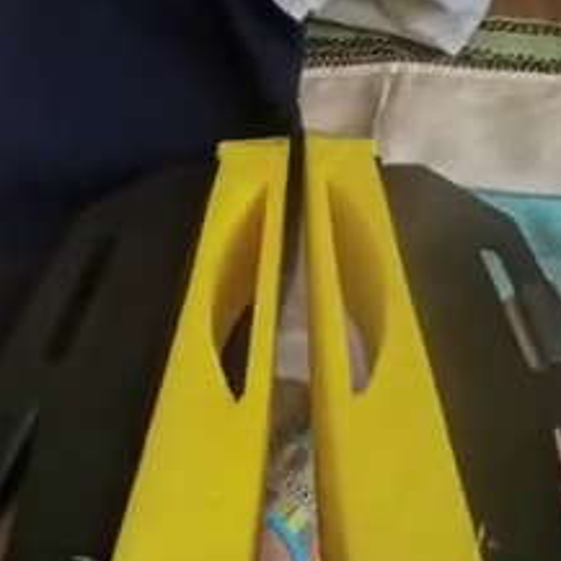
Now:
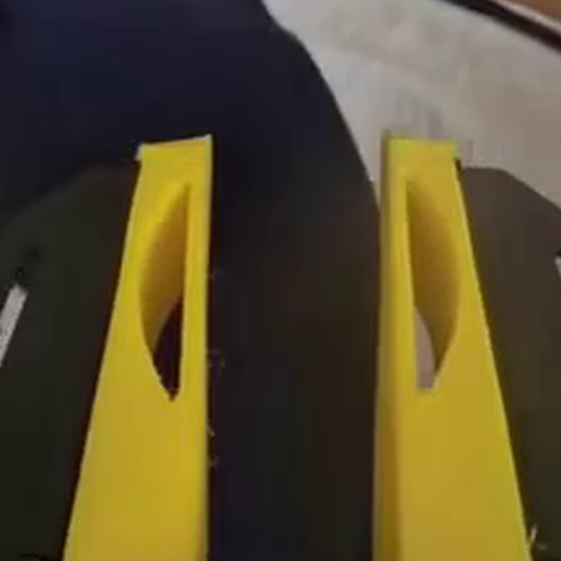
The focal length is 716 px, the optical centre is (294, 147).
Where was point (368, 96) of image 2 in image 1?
out of view
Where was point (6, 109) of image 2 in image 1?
out of view
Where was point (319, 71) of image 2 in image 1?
out of view
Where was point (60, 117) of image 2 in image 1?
out of view
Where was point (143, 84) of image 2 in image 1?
out of view
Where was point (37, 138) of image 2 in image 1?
out of view
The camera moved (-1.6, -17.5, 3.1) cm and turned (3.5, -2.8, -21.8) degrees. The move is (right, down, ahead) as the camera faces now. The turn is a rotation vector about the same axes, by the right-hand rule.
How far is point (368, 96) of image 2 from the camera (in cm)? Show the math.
Match in image 1: out of view, so can't triangulate
Estimated depth ≈ 28.6 cm
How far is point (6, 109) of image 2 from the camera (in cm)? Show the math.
Match in image 1: out of view, so can't triangulate
Estimated depth ≈ 28.2 cm
